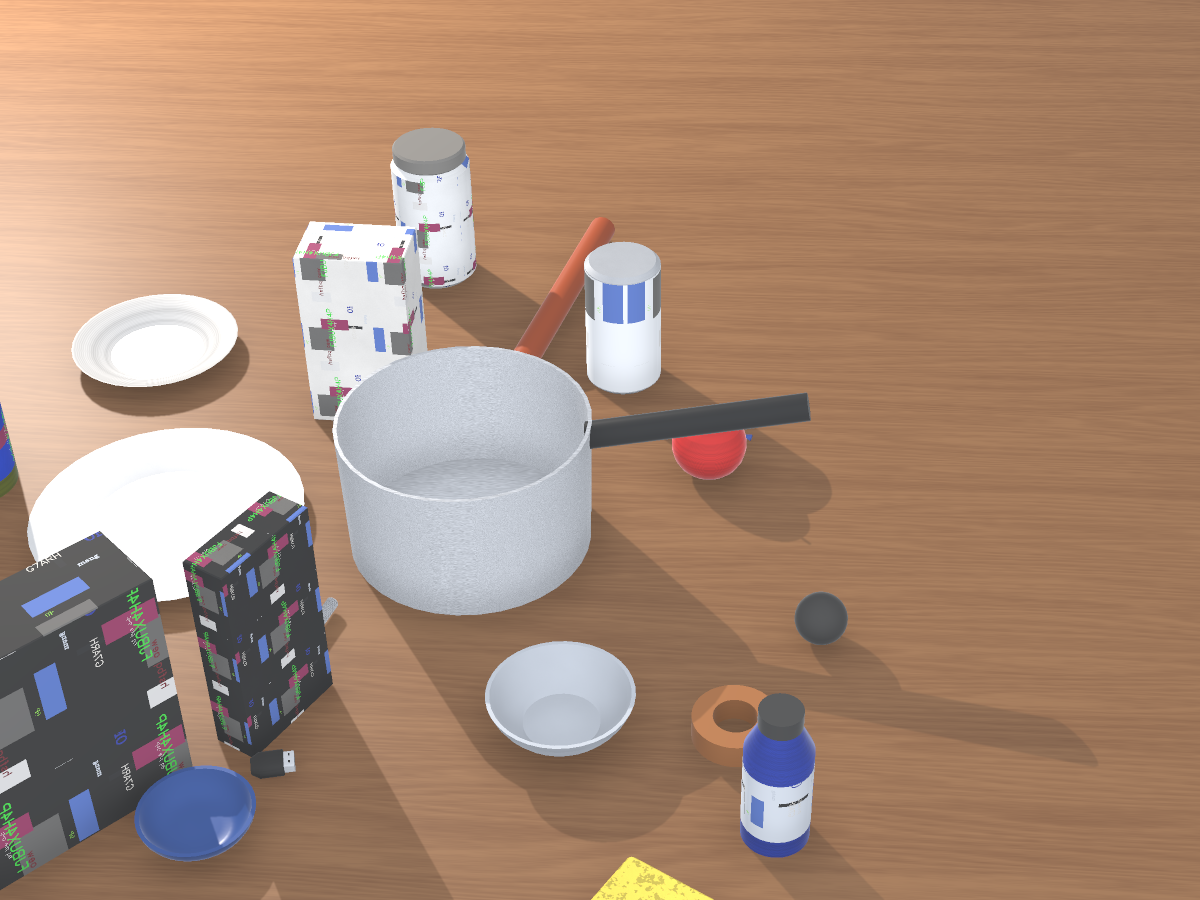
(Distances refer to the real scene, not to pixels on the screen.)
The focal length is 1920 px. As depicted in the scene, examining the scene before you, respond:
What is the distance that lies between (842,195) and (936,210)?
0.097 m

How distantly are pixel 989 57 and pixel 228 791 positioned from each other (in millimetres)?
1319

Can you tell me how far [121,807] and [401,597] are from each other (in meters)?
0.275

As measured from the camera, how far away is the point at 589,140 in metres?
2.064

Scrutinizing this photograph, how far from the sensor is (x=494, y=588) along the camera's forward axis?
1.460 metres

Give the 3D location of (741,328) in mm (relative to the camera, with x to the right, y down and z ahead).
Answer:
(131, -112, 1776)

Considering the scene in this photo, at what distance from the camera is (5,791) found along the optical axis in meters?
1.232

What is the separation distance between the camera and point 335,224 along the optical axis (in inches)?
63.56

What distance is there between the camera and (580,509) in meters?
1.483

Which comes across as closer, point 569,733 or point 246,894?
point 246,894

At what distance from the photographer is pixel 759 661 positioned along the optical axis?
1428 mm

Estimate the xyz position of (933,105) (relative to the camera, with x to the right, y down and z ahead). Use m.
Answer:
(0.367, -0.380, 2.113)

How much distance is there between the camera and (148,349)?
1.759m

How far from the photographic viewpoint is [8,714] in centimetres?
120.4

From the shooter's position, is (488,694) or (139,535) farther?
(139,535)

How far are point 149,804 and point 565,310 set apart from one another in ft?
2.158
